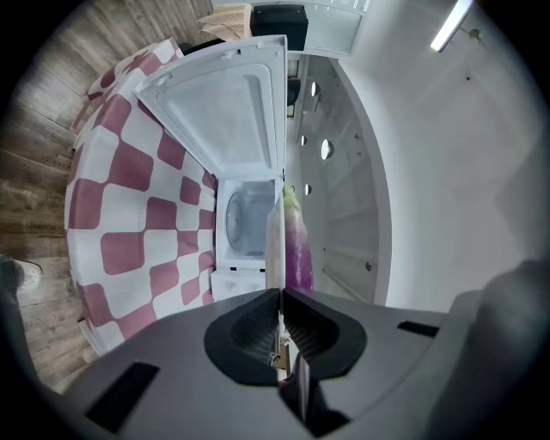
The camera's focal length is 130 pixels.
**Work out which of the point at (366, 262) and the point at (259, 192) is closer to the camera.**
the point at (259, 192)

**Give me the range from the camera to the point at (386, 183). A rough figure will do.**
approximately 1.14m

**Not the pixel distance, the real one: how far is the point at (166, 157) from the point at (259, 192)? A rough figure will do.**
approximately 0.48m

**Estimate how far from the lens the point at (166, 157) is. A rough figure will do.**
approximately 0.21m

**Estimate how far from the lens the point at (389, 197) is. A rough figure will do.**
approximately 1.11m

